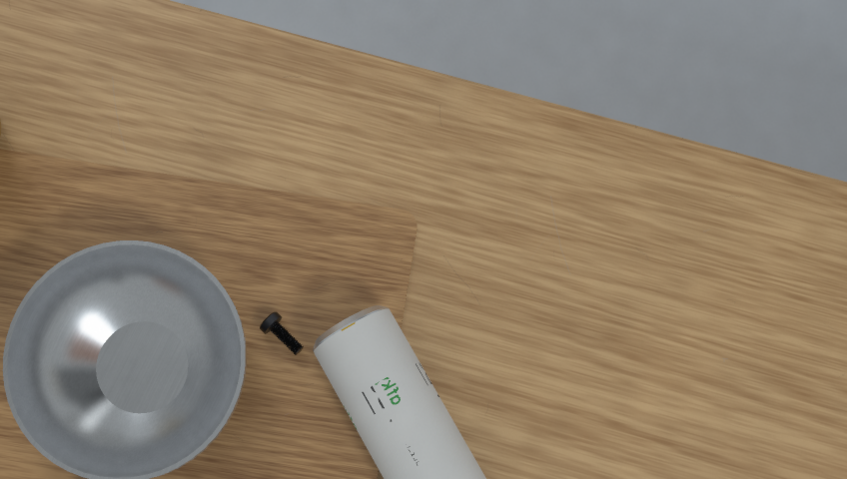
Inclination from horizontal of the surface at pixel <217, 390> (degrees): 38
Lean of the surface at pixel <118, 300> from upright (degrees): 58
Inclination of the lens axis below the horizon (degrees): 79
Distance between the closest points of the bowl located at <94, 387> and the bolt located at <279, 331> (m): 0.019
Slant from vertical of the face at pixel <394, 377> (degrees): 73
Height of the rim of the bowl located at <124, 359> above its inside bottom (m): 0.048
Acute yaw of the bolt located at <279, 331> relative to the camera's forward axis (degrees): 45
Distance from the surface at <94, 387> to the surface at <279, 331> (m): 0.120
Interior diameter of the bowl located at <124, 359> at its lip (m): 0.138
